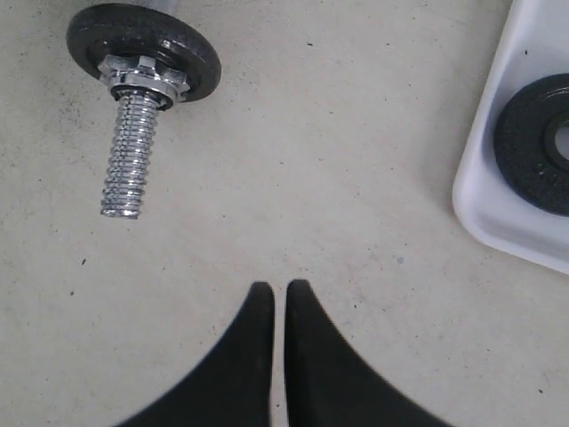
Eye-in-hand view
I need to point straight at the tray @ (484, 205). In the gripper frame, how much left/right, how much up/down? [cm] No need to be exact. right 13 centimetres, then down 4 centimetres
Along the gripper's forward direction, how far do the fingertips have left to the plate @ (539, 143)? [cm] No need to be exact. 17 centimetres
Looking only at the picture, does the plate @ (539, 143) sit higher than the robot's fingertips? yes
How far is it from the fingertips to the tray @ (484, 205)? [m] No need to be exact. 0.22 metres
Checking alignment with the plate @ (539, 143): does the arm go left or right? right
